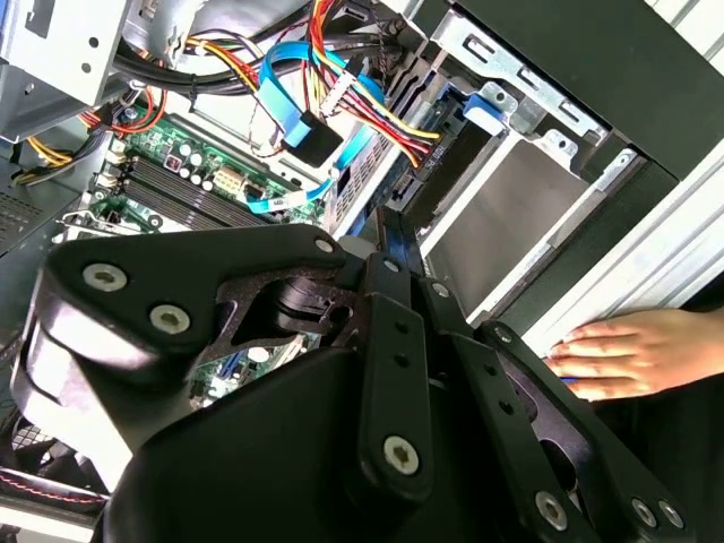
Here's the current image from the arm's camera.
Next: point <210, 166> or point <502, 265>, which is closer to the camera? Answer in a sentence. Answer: Point <502, 265> is the nearer one.
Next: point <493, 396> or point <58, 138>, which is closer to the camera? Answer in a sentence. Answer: Point <493, 396> is the nearer one.
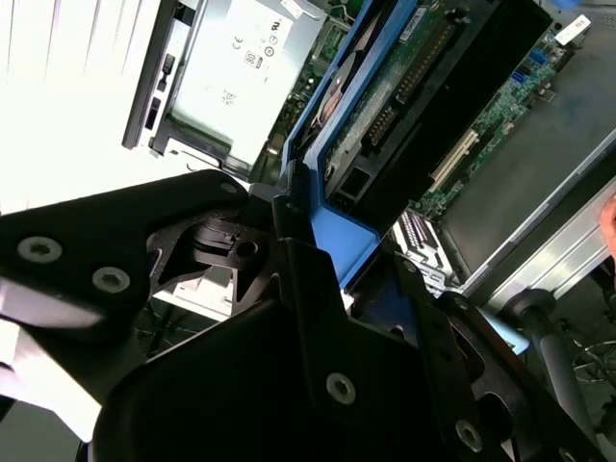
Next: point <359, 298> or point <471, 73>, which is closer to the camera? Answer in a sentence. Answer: Point <471, 73> is the nearer one.
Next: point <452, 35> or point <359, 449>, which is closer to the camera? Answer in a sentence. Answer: Point <359, 449> is the nearer one.
